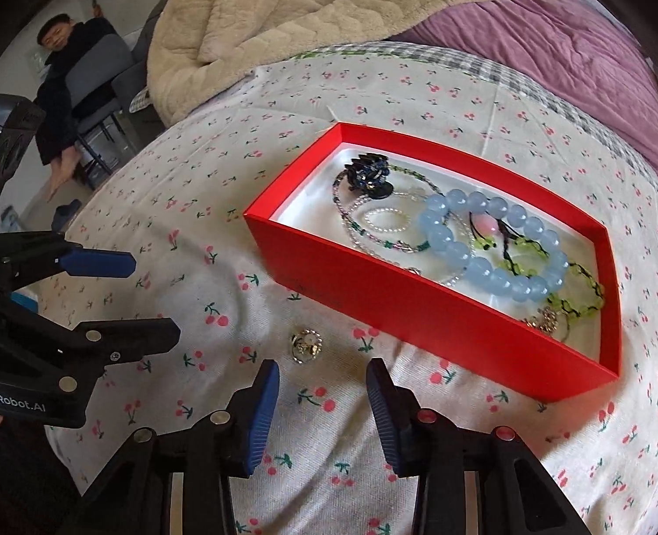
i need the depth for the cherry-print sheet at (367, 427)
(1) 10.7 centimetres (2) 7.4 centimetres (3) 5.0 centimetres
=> (1) 10.7 centimetres
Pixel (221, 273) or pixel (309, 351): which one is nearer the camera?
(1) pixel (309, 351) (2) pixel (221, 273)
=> (1) pixel (309, 351)
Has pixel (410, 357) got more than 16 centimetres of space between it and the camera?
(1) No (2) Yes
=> (1) No
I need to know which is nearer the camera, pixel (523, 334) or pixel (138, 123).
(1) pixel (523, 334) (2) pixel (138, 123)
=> (1) pixel (523, 334)
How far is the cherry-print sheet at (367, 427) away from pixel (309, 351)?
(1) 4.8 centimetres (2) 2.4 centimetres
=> (1) 4.8 centimetres
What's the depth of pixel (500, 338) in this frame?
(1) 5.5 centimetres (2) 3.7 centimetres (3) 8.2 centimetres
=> (3) 8.2 centimetres
